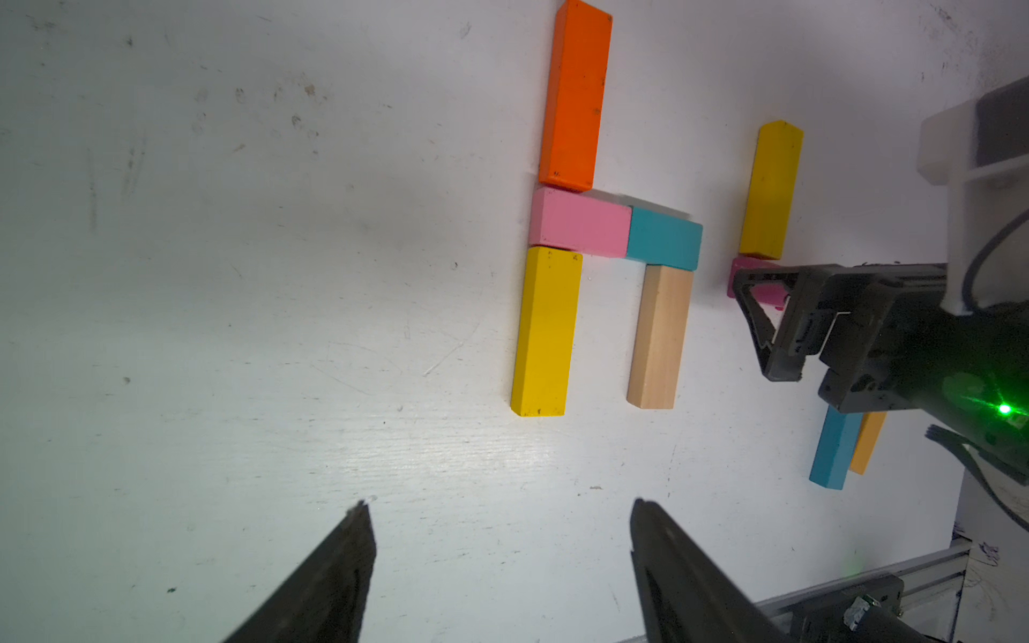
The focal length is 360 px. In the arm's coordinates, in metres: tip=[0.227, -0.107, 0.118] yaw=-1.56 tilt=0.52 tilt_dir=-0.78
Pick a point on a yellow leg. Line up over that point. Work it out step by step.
Yellow leg: pixel (545, 331)
Going straight down, the gripper lands at: (435, 394)
Offset right in the picture: about 0.059 m
Offset up in the picture: about 0.030 m
Picture right, in the arm's axes = (cos(yaw), sin(yaw)) = (cos(-1.56), sin(-1.56)) = (0.011, -1.000)
Picture up, in the arm's axes = (-sin(yaw), cos(yaw)) = (1.000, 0.011)
Move = offset right * picture right + offset up * picture up = 0.059 * (0.011, -1.000) + 0.030 * (1.000, 0.011) = (0.031, -0.059) m
Target = tip + move = (0.227, -0.107) + (0.031, -0.059) = (0.258, -0.166) m
Distance to move = sqrt(0.031^2 + (-0.059)^2) = 0.067 m
Lined up already (within 0.02 m)? 0.067 >= 0.02, so no
